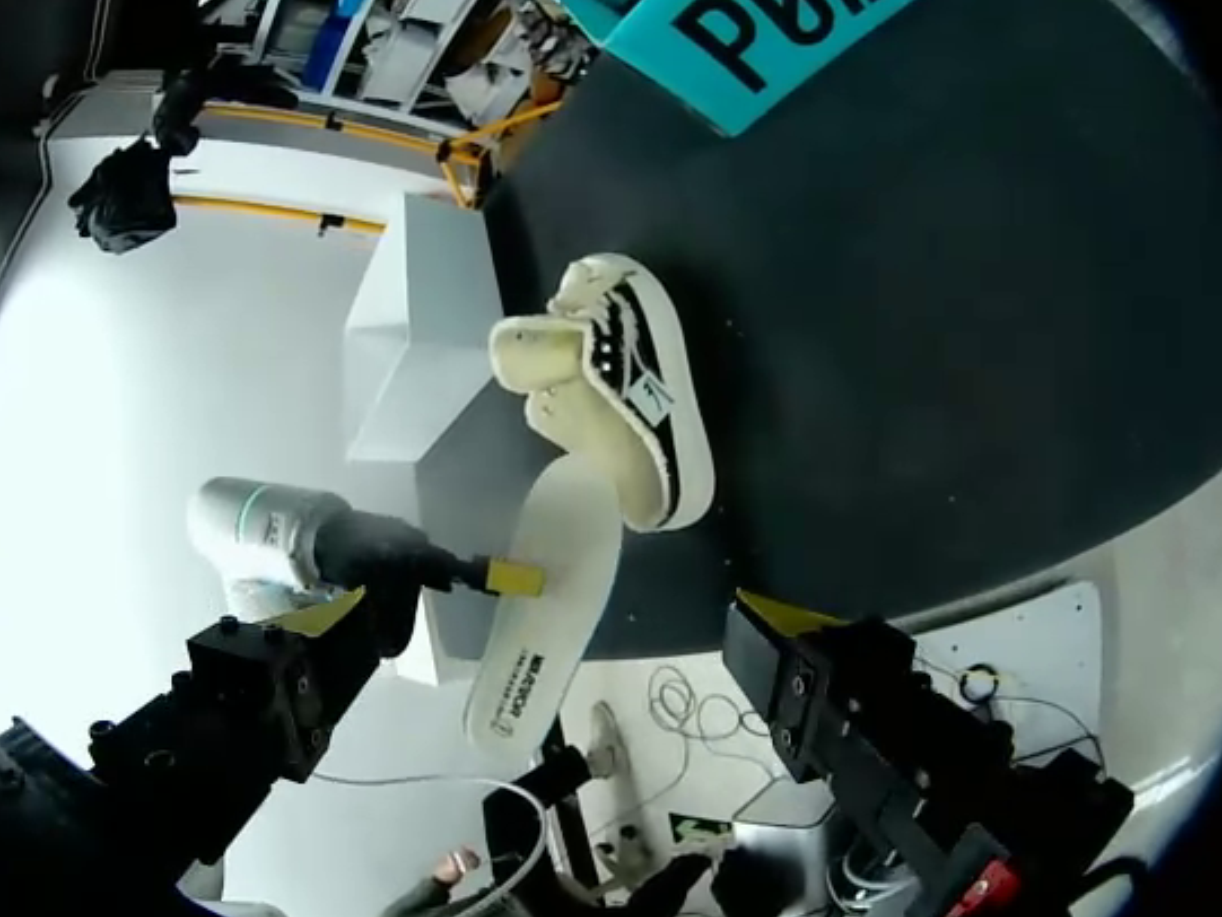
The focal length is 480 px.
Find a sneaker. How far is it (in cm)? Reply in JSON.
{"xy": [599, 367], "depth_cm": 33.2}
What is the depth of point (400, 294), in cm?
83.9
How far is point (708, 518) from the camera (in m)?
0.361
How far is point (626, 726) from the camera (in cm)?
141.0
